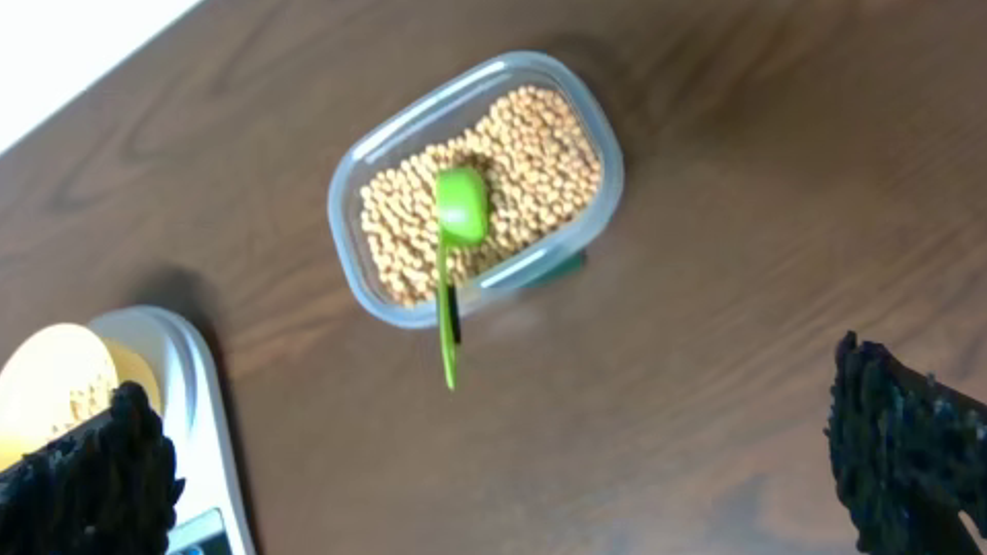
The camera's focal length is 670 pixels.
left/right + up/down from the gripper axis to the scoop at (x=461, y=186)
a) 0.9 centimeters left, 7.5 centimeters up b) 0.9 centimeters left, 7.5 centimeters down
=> b) 0.9 centimeters left, 7.5 centimeters down
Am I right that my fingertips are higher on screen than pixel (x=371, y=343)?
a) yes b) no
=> b) no
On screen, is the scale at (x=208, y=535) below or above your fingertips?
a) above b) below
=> b) below
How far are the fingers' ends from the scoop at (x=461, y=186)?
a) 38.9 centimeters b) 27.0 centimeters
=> b) 27.0 centimeters
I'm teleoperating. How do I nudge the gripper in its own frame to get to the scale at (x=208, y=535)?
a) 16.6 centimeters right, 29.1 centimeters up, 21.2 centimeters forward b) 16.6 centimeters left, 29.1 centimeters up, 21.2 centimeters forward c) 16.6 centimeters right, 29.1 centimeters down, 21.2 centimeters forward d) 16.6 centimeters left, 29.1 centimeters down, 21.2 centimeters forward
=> d) 16.6 centimeters left, 29.1 centimeters down, 21.2 centimeters forward
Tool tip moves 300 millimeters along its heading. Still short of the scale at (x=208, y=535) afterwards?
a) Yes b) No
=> b) No
